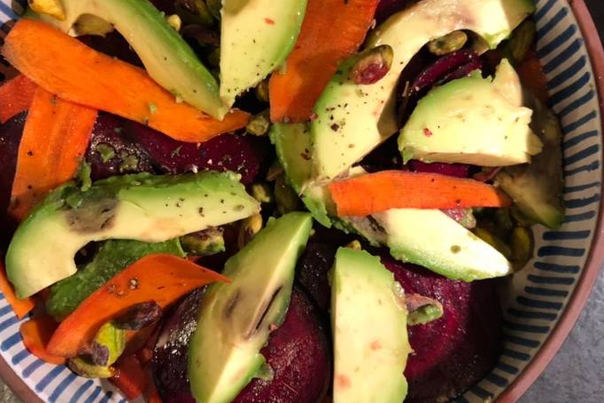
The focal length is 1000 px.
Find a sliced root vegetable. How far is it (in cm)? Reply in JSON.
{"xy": [108, 84], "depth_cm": 38.2}
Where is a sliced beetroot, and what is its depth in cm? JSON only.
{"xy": [280, 352], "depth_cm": 38.6}
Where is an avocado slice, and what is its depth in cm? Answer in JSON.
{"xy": [119, 220], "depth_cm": 37.0}
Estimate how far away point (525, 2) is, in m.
0.390
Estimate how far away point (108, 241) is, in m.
0.382
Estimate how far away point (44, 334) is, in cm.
40.1
